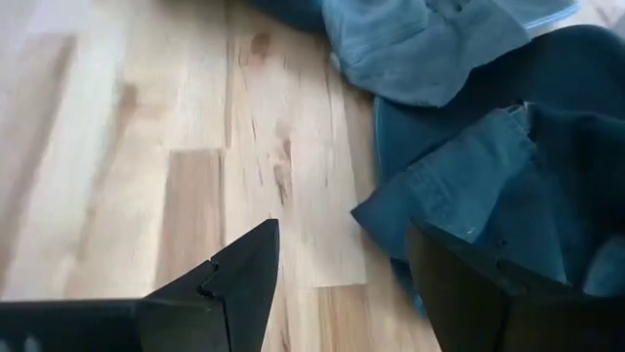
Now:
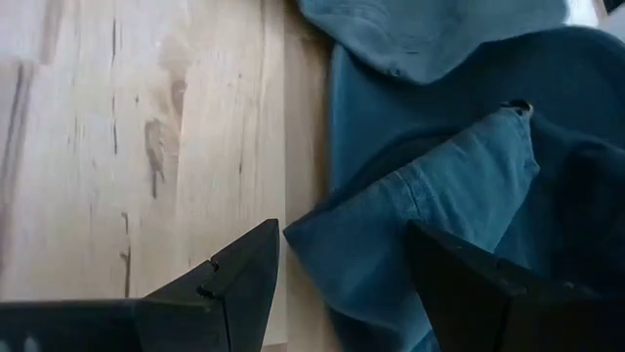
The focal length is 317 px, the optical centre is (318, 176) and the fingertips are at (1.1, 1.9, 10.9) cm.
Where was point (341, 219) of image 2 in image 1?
[379, 202]
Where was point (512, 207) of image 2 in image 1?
[500, 178]
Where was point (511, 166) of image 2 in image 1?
[498, 148]
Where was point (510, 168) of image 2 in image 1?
[498, 150]
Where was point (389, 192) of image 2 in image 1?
[404, 180]
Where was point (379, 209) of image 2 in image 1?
[400, 191]
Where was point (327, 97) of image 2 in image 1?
[374, 131]
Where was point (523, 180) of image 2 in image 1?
[519, 155]
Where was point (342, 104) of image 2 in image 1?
[384, 133]
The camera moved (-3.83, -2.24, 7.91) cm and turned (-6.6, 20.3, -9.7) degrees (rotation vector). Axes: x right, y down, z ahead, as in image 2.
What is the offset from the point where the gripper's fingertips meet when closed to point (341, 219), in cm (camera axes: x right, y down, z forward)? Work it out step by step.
In image 1: (379, 202)
Lens distortion: small
Corrected for the turn = (379, 202) rotated by (6.6, -20.3, 9.7) degrees = (264, 165)
Shift in x = 264 - 341 = -77 px
Pixels from centre = 264 - 318 = -54 px
Depth = (focal length * move right - pixels from centre * move ahead) / shift = (317 * (-3.83) - (-54) * 7.91) / (-77) = (-1214.11 - (-427.14)) / (-77) = -786.97 / (-77) = 10.2 cm
Right of the camera = (x - centre x) * depth / focal length = (341 - 318) * 10.2 / 317 = 0.7 cm
Down from the camera = (y - centre y) * depth / focal length = (219 - 176) * 10.2 / 317 = 1.4 cm
From the fingertips = (right, down, depth) - fingertips = (0.7, 1.4, 10.2) - (1.1, 1.9, 10.9) = (-0.4, -0.5, -0.7) cm
Would the fingertips close on that exact spot? yes
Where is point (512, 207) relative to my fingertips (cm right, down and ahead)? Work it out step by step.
In image 1: (500, 178)
Lens distortion: small
Corrected for the turn = (500, 178) rotated by (6.6, -20.3, 9.7) degrees = (372, 161)
Shift in x = 372 - 512 = -140 px
Pixels from centre = 372 - 318 = 54 px
Depth = (focal length * move right - pixels from centre * move ahead) / shift = (317 * (-3.83) - 54 * 7.91) / (-140) = (-1214.11 - 427.14) / (-140) = -1641.25 / (-140) = 11.7 cm
Right of the camera = (x - centre x) * depth / focal length = (512 - 318) * 11.7 / 317 = 7.2 cm
Down from the camera = (y - centre y) * depth / focal length = (207 - 176) * 11.7 / 317 = 1.1 cm
From the fingertips = (right, down, depth) - fingertips = (7.2, 1.1, 11.7) - (1.1, 1.9, 10.9) = (6.1, -0.8, 0.8) cm
Would the fingertips close on that exact spot? no
